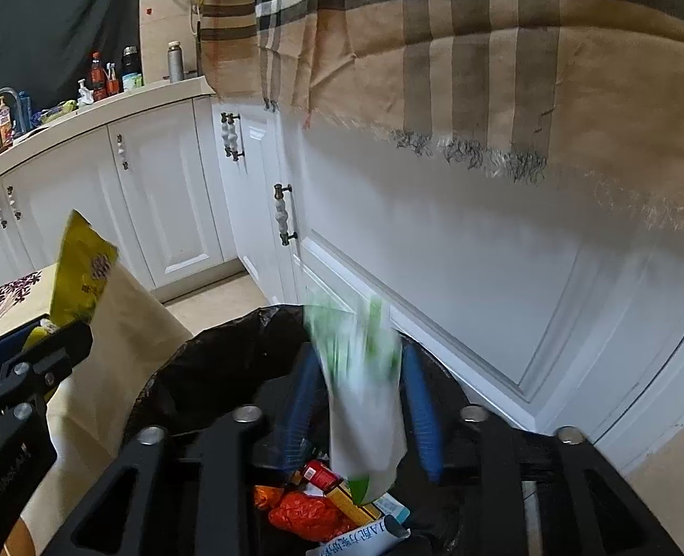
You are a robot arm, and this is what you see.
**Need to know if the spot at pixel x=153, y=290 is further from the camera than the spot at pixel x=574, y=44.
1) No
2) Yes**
2

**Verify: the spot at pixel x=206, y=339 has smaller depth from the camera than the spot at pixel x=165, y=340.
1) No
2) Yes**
2

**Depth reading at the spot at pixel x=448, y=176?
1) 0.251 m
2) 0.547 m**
1

